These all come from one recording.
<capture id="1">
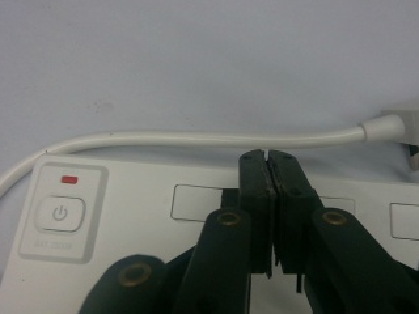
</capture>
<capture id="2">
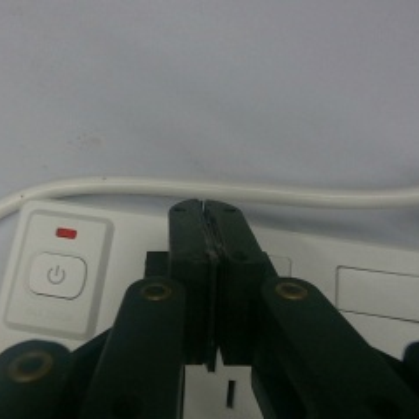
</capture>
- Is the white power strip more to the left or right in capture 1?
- left
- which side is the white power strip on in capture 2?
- right
